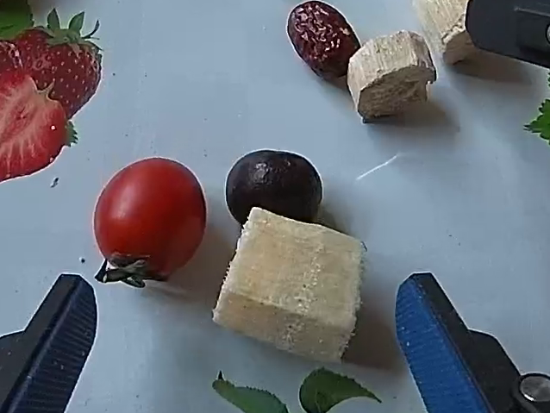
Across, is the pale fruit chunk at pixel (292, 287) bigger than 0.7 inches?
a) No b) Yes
b
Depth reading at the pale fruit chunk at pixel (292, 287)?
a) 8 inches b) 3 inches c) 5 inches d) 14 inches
c
